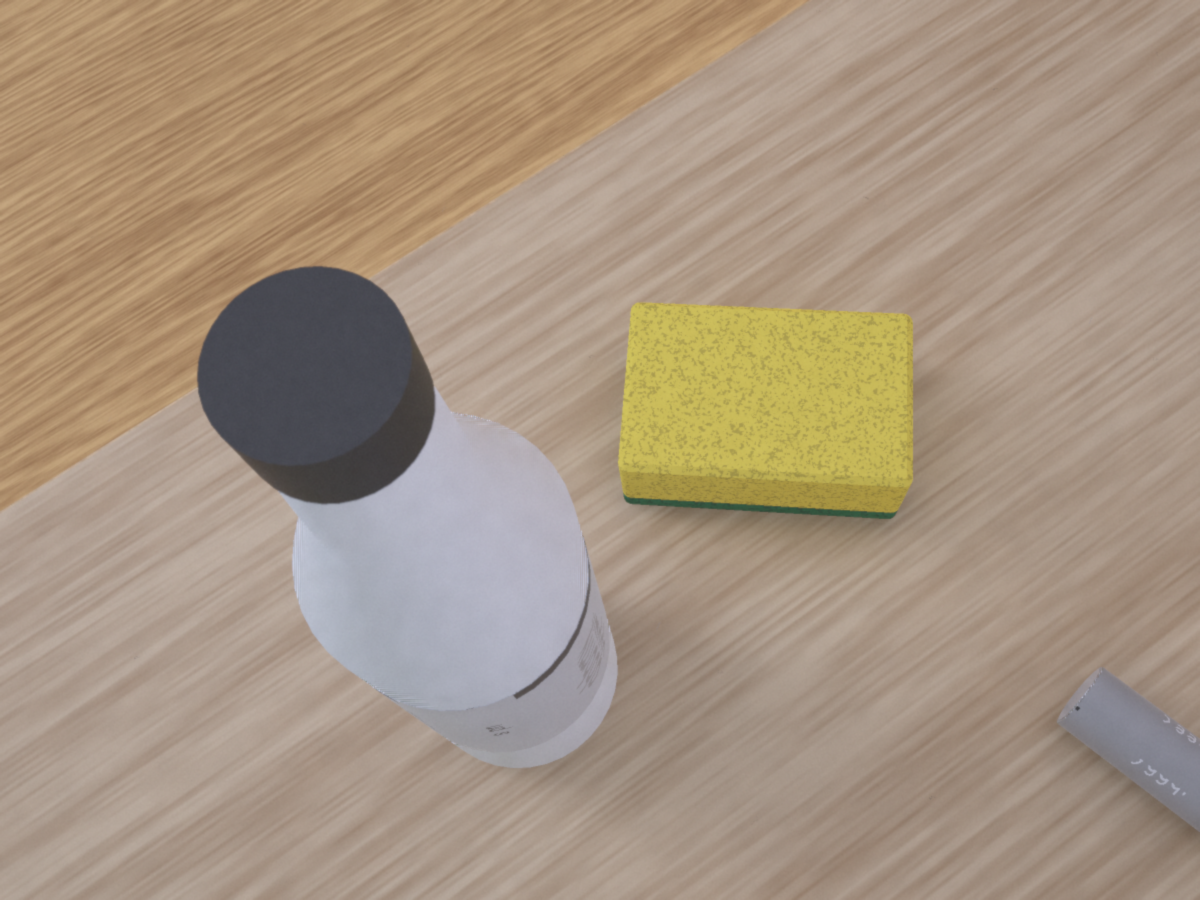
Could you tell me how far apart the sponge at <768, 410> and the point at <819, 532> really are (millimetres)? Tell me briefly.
It's about 48 mm.
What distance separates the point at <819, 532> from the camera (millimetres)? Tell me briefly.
The camera is 397 mm from the point at <819, 532>.
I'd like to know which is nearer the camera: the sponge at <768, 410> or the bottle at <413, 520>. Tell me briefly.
The bottle is nearer the lens.
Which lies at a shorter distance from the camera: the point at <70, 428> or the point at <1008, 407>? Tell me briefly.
The point at <1008, 407> is closer.
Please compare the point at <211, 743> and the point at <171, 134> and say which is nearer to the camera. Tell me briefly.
The point at <211, 743> is closest.
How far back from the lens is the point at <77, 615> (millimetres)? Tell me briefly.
405 mm from the camera.
